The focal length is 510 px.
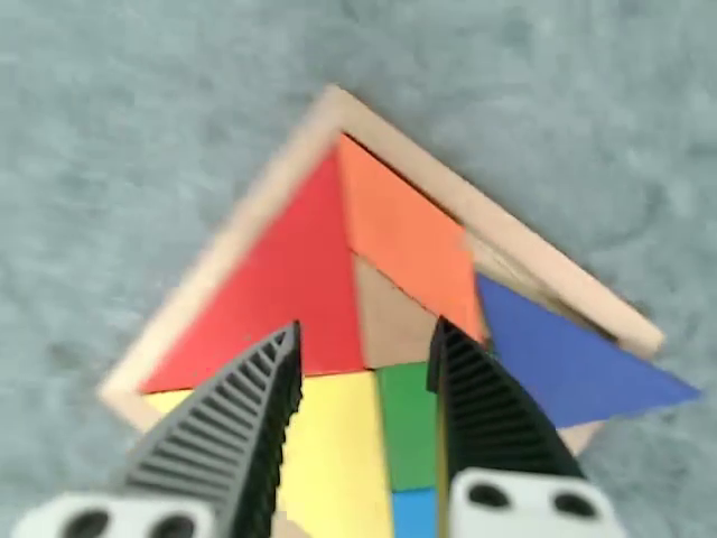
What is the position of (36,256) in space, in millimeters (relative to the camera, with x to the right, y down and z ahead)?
(-103, -3, 171)

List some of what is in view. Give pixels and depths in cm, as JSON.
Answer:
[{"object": "orange triangle", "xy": [403, 230], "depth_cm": 15.8}, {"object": "red triangle", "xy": [280, 280], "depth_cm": 15.9}, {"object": "blue triangle", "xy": [560, 359], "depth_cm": 15.9}]

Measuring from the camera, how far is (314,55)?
0.16m

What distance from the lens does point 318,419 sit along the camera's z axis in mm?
156

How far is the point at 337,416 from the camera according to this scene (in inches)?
6.14

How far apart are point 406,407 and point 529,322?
47 mm

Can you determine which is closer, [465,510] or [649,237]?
[465,510]

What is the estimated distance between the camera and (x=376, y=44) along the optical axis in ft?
0.53

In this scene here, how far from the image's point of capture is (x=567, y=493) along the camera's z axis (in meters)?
0.07

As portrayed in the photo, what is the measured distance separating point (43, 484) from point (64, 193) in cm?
9.7

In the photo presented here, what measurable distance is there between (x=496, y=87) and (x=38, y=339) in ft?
0.56

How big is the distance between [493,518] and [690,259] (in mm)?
134

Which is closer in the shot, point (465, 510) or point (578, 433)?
point (465, 510)

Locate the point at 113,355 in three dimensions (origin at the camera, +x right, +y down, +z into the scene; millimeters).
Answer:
(-76, 30, 168)

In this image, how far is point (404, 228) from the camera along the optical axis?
0.519 ft

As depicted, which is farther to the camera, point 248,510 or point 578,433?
point 578,433

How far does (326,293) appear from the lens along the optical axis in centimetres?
15.9

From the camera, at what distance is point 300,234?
0.16m
